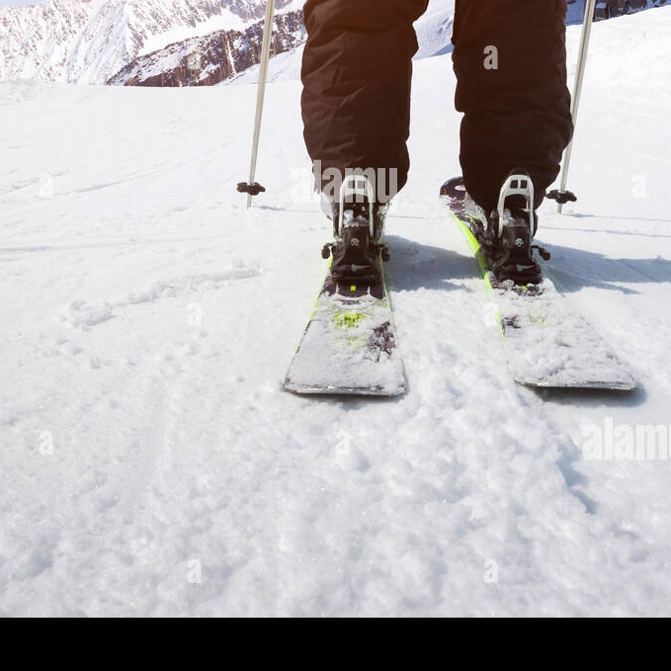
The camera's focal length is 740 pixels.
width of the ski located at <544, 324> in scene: 96 millimeters
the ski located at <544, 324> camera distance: 929 millimeters
